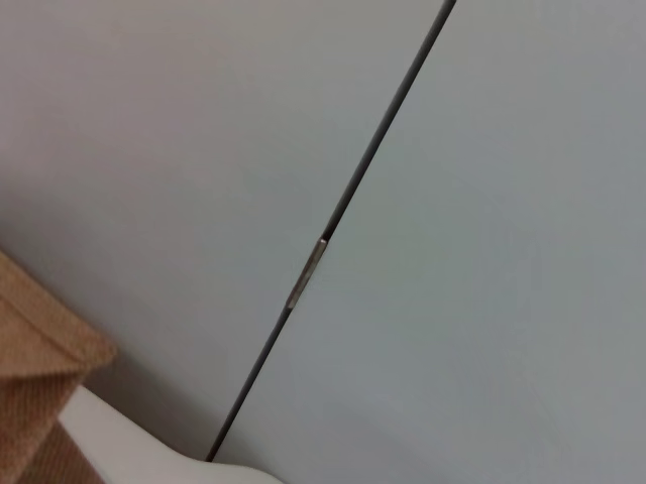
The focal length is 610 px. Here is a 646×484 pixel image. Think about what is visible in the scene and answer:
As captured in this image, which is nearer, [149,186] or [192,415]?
[149,186]

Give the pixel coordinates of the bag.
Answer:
(40, 374)

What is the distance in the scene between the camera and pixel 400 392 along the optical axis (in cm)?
30.2

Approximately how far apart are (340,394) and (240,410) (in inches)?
2.88

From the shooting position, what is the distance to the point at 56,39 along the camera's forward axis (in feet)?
0.985

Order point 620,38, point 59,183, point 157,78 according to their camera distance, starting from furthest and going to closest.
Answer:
point 59,183 → point 157,78 → point 620,38

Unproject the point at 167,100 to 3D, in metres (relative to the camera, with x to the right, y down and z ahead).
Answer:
(-0.076, -0.067, 0.286)

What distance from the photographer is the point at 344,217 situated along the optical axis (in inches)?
10.70

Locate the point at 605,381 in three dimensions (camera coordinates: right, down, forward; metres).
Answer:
(0.113, 0.057, 0.254)

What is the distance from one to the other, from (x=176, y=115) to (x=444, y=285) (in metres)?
0.147

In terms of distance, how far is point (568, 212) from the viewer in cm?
23.0

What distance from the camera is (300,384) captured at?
1.080ft

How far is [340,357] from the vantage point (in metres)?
0.309

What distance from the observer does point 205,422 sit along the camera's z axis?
1.246 feet

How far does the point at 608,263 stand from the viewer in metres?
0.233

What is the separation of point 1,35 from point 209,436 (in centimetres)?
25.4

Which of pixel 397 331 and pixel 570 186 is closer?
pixel 570 186

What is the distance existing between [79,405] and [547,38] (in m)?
0.303
